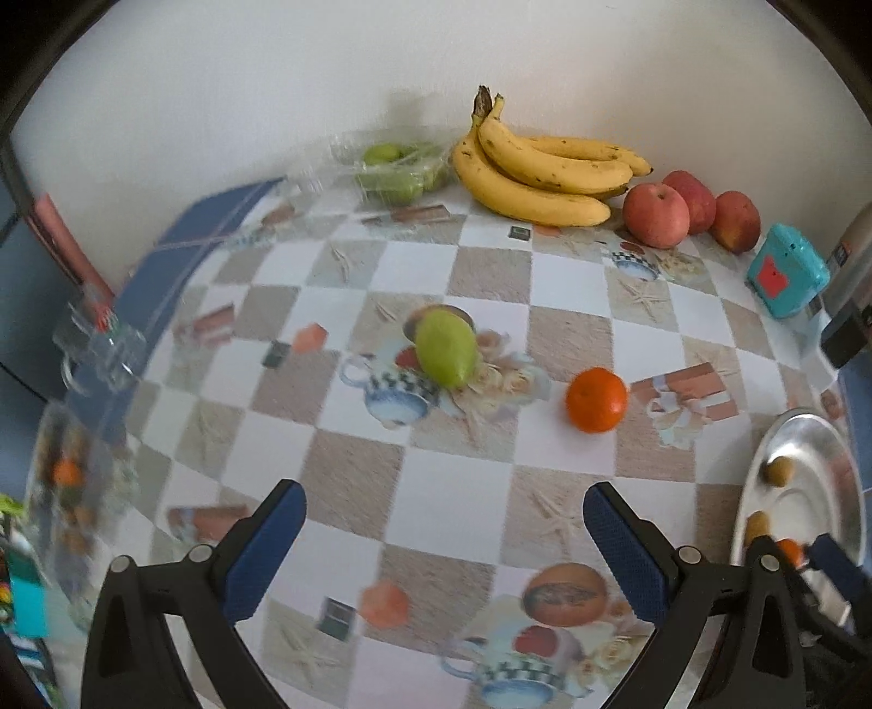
Which of the orange seen at 595,399 or the green pear-shaped fruit seen at 446,349 would a right-to-left scan of the image pass over first?
A. the green pear-shaped fruit
B. the orange
B. the orange
If this shot were displayed mirrored, like a selfie preview, is the orange seen at 595,399 on the right or left of the green pear-shaped fruit seen at 446,349?
A. right
B. left
B. left
